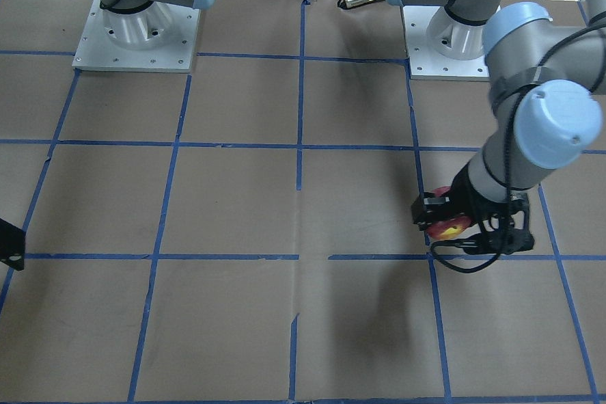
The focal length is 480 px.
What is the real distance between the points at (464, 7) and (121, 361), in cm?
92.5
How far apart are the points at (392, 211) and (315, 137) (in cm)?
42.9
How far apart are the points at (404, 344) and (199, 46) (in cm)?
78.3
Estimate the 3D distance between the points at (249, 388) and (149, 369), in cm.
16.1
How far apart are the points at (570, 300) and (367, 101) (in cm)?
55.2
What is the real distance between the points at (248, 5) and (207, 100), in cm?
30.0
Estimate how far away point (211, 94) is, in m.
1.028
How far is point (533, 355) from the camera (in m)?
0.786
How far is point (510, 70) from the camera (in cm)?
54.7
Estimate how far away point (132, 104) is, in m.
1.001
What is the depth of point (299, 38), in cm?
111.3
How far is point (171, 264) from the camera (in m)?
0.835
